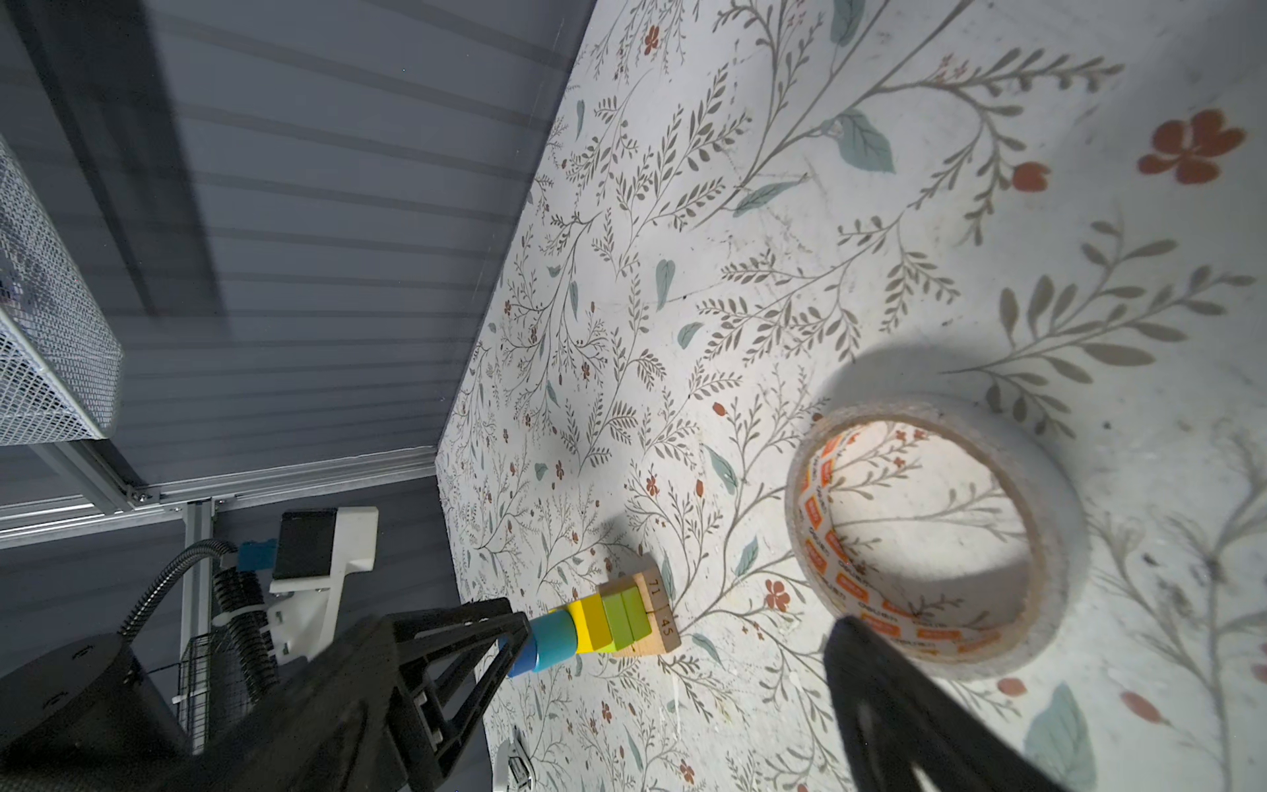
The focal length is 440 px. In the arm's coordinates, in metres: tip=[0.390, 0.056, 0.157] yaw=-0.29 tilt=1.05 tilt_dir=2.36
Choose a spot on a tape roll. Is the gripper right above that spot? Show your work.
Tape roll: pixel (974, 529)
Spot straight below the gripper: (917, 511)
Gap right in the picture ≈ 0.018 m
Gap up in the picture ≈ -0.001 m
Picture right, in the arm's axes = (cos(yaw), sin(yaw)) = (cos(-0.29), sin(-0.29)) = (0.958, -0.286)
Picture up, in the arm's axes = (-sin(yaw), cos(yaw)) = (0.286, 0.958)
Move = gap right × picture right + gap up × picture up = 0.018 × (0.958, -0.286) + (-0.001) × (0.286, 0.958) = (0.017, -0.006) m
New position = tip + move = (0.390, 0.056) + (0.017, -0.006) = (0.407, 0.050) m
Distance to move = √(0.017² + (-0.006)²) = 0.018 m
Lined up (within 0.02 m)? 0.018 < 0.02, so yes
